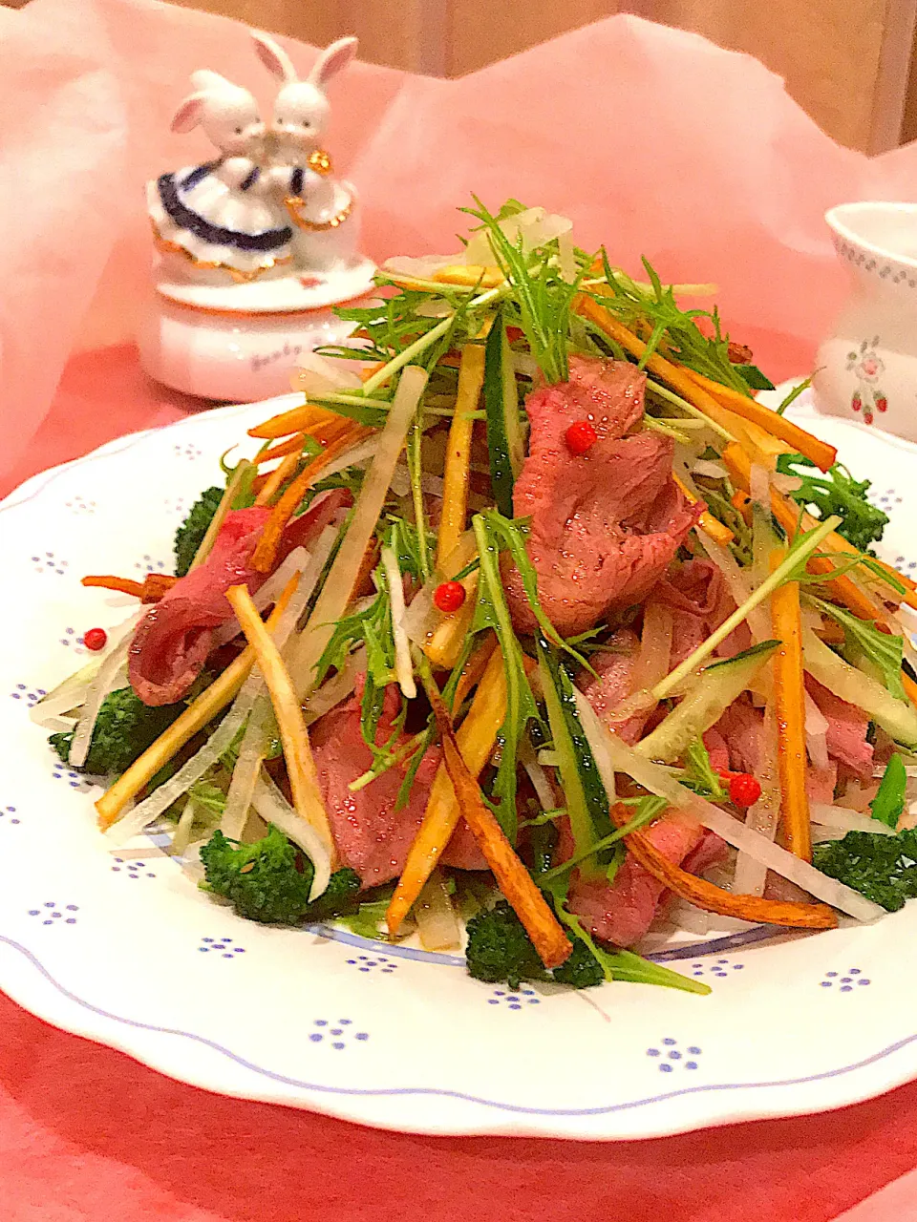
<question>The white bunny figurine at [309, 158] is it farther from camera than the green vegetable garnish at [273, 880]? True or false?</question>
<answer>true</answer>
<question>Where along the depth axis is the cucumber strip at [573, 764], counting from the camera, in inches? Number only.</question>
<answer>14.9</answer>
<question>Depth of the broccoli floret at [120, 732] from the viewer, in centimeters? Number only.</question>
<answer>41.6</answer>
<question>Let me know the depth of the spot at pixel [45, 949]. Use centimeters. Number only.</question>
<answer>34.4</answer>
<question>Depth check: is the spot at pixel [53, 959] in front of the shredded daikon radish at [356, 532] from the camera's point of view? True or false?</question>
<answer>true</answer>
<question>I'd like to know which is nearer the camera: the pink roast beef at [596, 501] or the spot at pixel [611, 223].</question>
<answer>pink roast beef at [596, 501]</answer>
